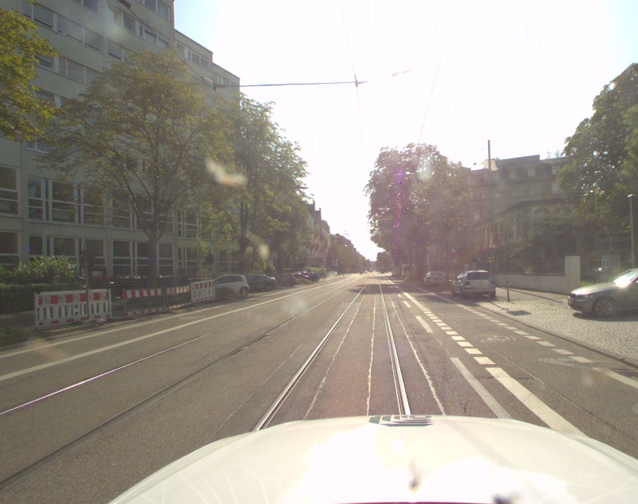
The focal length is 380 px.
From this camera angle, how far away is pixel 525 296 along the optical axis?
16744 millimetres

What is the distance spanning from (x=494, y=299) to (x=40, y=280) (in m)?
22.0

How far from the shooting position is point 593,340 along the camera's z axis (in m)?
7.12

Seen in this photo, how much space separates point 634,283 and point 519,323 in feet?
12.4

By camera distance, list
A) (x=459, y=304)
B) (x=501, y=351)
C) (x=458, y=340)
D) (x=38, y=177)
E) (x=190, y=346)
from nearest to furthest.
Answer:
(x=501, y=351)
(x=458, y=340)
(x=190, y=346)
(x=459, y=304)
(x=38, y=177)

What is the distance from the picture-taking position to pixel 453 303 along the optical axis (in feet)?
51.2

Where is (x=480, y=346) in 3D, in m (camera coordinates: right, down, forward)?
(3.16, 1.81, 6.90)

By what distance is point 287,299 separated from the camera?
2155 cm

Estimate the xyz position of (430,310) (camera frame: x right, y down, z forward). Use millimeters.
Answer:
(4096, 2083, 13319)

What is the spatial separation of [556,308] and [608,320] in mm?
3037

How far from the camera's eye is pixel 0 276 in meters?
23.5

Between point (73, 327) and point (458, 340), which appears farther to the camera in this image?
point (73, 327)

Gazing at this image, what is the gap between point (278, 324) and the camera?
440 inches

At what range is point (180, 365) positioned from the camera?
22.3ft

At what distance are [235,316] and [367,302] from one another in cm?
627

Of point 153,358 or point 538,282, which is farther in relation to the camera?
point 538,282

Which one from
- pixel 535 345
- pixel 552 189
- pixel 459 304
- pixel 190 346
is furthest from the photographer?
pixel 552 189

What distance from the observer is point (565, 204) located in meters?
33.5

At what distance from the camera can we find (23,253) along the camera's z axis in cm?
2685

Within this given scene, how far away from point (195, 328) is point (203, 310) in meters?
5.85

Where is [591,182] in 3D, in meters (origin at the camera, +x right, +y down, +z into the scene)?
(19.85, -5.09, 24.87)

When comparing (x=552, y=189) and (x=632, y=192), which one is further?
(x=552, y=189)

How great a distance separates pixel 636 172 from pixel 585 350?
17631 millimetres
